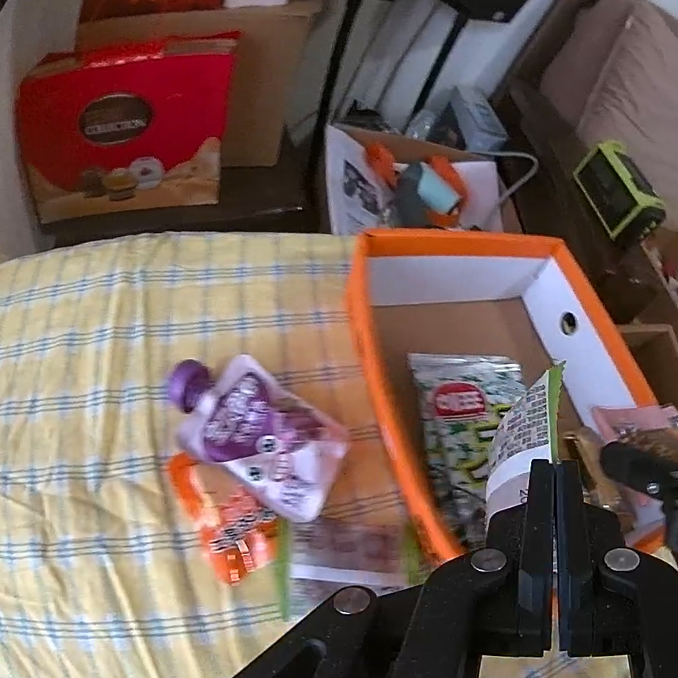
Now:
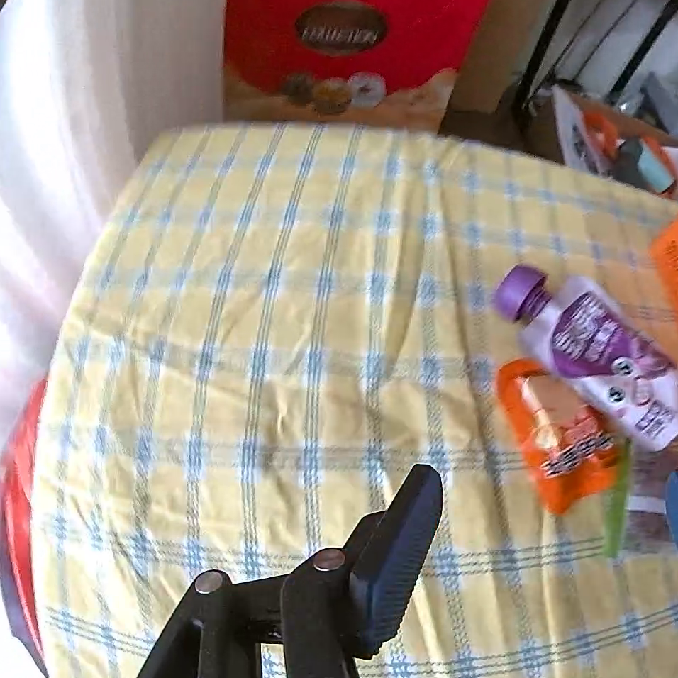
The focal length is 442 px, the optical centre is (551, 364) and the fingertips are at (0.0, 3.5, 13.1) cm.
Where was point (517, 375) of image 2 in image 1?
[185, 464]
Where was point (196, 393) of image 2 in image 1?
[3, 505]
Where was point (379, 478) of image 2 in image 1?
[79, 563]
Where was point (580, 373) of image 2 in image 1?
[225, 457]
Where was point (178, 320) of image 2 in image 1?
out of view
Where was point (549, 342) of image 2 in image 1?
[202, 432]
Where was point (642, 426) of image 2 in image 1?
[286, 500]
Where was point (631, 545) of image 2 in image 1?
[298, 610]
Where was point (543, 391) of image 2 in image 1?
[207, 475]
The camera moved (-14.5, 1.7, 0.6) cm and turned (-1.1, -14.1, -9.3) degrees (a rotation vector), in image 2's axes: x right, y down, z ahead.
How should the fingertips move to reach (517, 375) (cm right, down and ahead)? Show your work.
In image 1: (185, 464)
Lens distortion: too large to triangulate
Depth by eye: about 22.2 cm
Right of the camera = (x - centre x) * depth / focal length = (517 - 551) * 22.2 / 442 = -1.7 cm
Down from the camera = (y - centre y) * depth / focal length = (375 - 364) * 22.2 / 442 = 0.6 cm
From the fingertips = (right, down, depth) - fingertips = (-1.7, 0.6, 22.2) - (0.0, 3.5, 13.1) = (-1.7, -2.9, 9.1) cm
Would closing now pinch that exact spot? no
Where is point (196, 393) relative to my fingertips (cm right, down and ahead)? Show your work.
In image 1: (3, 505)
Lens distortion: too large to triangulate
Depth by eye: about 15.5 cm
Right of the camera: about -16.5 cm
Down from the camera: about 1.4 cm
From the fingertips = (right, down, depth) - fingertips = (-16.5, 1.4, 15.5) - (0.0, 3.5, 13.1) = (-16.5, -2.1, 2.4) cm
Would closing now pinch that exact spot? no
